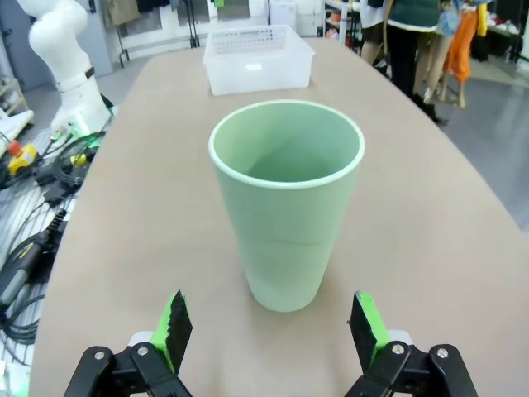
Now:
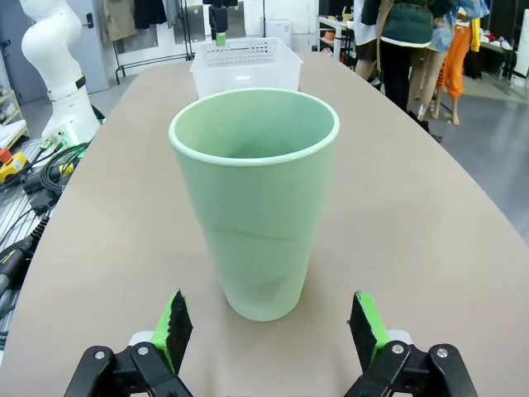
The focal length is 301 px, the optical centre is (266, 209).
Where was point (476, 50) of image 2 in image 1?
[482, 34]
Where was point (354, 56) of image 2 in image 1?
[360, 38]
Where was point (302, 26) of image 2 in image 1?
[307, 7]
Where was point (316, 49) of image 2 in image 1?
[322, 30]
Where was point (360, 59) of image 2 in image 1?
[367, 41]
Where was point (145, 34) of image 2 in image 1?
[148, 17]
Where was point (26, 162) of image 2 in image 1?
[37, 154]
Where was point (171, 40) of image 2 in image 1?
[175, 23]
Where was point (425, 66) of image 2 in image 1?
[431, 49]
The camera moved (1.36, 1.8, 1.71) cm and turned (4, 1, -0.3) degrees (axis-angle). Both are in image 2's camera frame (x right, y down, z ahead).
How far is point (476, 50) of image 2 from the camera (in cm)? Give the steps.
In image 1: (482, 34)
Lens distortion: too large to triangulate
Depth ~ 182.7 cm
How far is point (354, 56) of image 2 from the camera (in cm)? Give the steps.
In image 1: (360, 38)
Lens distortion: too large to triangulate
Depth ~ 244.8 cm
